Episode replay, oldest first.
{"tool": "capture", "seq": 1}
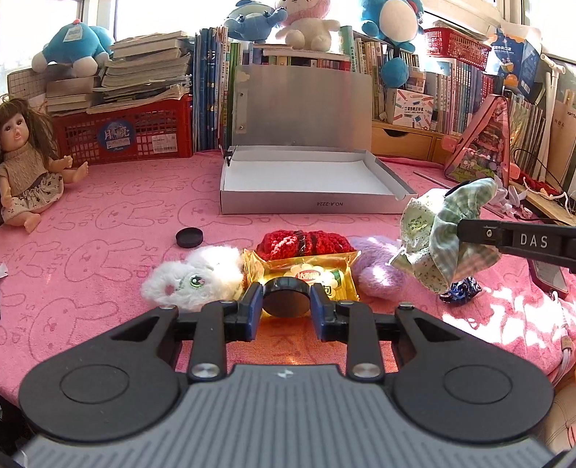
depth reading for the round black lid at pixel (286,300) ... 0.15 meters
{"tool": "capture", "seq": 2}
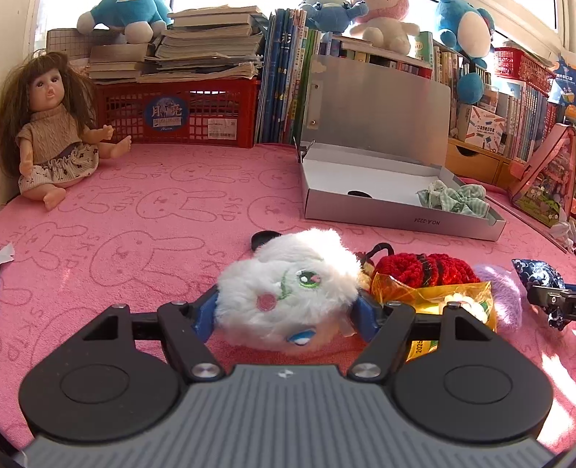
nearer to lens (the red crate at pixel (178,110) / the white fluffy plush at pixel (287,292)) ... the white fluffy plush
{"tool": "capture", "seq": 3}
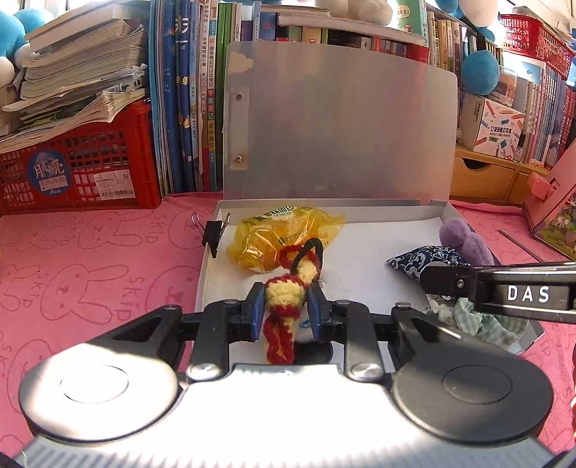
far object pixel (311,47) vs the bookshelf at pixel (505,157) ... the bookshelf at pixel (505,157)
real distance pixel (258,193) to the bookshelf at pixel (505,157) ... 0.44 meters
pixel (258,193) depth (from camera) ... 0.32 meters
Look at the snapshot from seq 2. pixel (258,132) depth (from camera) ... 0.52 meters
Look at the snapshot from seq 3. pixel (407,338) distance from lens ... 0.07 meters
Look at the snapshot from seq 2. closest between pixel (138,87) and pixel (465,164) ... pixel (138,87)
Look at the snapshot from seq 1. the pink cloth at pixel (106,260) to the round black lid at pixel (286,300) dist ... 0.24 meters
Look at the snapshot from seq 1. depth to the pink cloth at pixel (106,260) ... 0.26 meters
